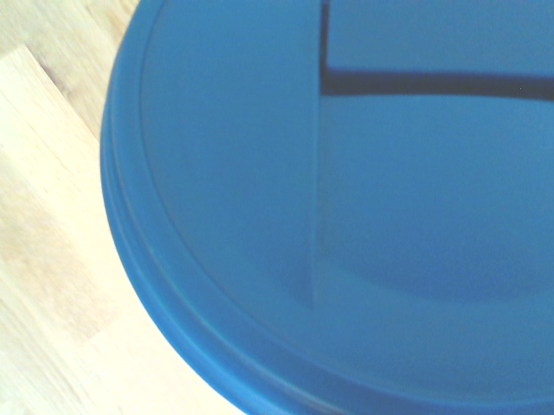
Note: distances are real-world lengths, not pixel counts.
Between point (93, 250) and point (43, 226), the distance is 3.9cm.
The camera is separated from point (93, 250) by 38.9cm.
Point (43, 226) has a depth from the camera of 38.3cm.
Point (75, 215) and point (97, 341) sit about 9.5cm from each other.
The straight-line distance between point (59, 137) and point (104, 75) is 5.6cm.
